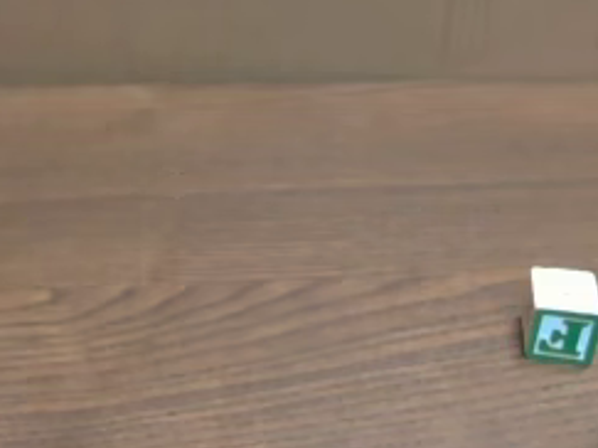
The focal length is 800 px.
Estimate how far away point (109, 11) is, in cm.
59.0
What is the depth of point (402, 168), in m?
0.51
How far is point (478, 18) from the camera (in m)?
0.62
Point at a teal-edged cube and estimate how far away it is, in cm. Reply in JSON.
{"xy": [564, 326], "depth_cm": 34.4}
